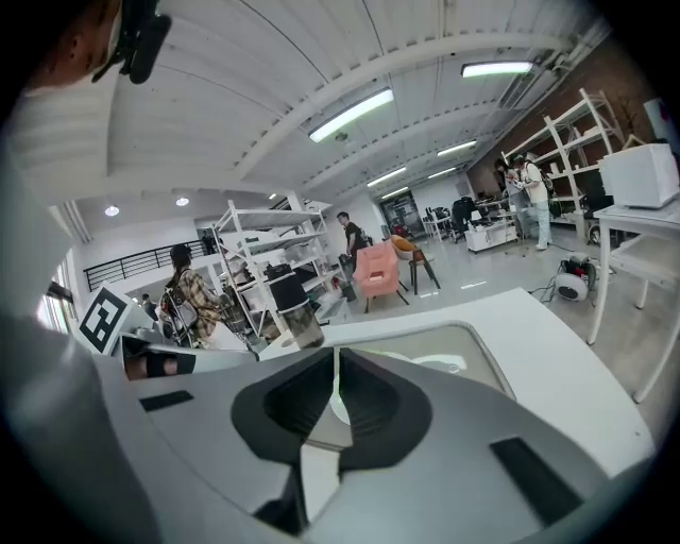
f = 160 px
depth reading for the plate at x=441, y=364: 0.22 m
deeper object, point x=418, y=355 vs point x=447, y=257: Point x=447, y=257
point x=361, y=175 distance from point x=364, y=305: 3.93 m
point x=426, y=293 distance from lens: 2.04 m
point x=430, y=220 vs point x=274, y=126 farther: Point x=430, y=220
